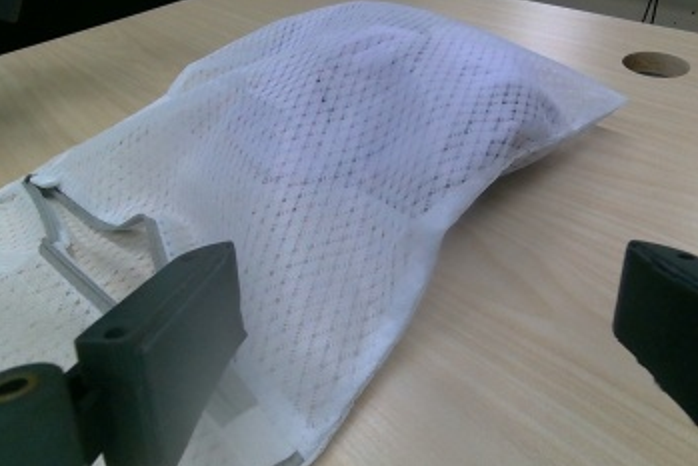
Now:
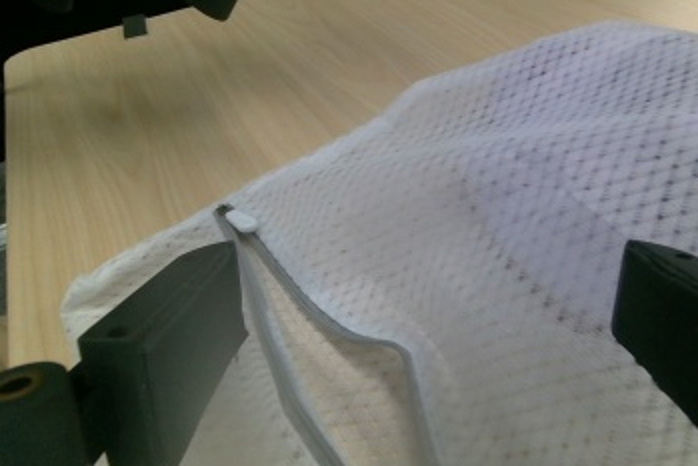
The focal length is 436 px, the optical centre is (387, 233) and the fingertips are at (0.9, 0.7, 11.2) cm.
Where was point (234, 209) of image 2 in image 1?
[38, 175]
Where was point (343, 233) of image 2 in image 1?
[123, 168]
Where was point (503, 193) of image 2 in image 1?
[229, 110]
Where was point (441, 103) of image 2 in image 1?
[206, 75]
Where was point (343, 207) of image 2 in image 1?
[125, 153]
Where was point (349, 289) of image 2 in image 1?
[127, 204]
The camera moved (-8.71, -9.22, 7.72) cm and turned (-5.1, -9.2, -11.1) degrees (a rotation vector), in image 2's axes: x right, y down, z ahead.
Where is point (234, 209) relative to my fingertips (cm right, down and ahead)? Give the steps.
Same point in image 1: (38, 175)
Lens distortion: small
Corrected for the turn = (38, 175) rotated by (5.1, 9.2, 11.1) degrees = (154, 88)
Disparity in y = 88 - 209 = -121 px
Pixels from centre = 88 - 233 = -145 px
Depth = (focal length × move down - pixels from centre × move ahead) / disparity = (436 × (-9.22) - (-145) × 7.72) / (-121) = (-4019.92 - (-1119.4)) / (-121) = -2900.52 / (-121) = 24.0 cm
Right of the camera = (x - centre x) × depth / focal length = (234 - 387) × 24.0 / 436 = -8.4 cm
Down from the camera = (y - centre y) × depth / focal length = (209 - 233) × 24.0 / 436 = -1.3 cm
From the fingertips = (right, down, depth) - fingertips = (-8.4, -1.3, 24.0) - (0.9, 0.7, 11.2) = (-9.3, -2.0, 12.8) cm
Between the fingers? no
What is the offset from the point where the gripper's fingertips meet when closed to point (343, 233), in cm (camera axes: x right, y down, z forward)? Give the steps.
Same point in image 1: (123, 168)
Lens distortion: small
Corrected for the turn = (123, 168) rotated by (5.1, 9.2, 11.1) degrees = (226, 94)
Disparity in y = 94 - 233 = -139 px
Pixels from centre = 94 - 233 = -139 px
Depth = (focal length × move down - pixels from centre × move ahead) / disparity = (436 × (-9.22) - (-139) × 7.72) / (-139) = (-4019.92 - (-1073.08)) / (-139) = -2946.84 / (-139) = 21.2 cm
Right of the camera = (x - centre x) × depth / focal length = (343 - 387) × 21.2 / 436 = -2.1 cm
Down from the camera = (y - centre y) × depth / focal length = (233 - 233) × 21.2 / 436 = 0.0 cm
From the fingertips = (right, down, depth) - fingertips = (-2.1, 0.0, 21.2) - (0.9, 0.7, 11.2) = (-3.0, -0.7, 10.0) cm
Between the fingers? no
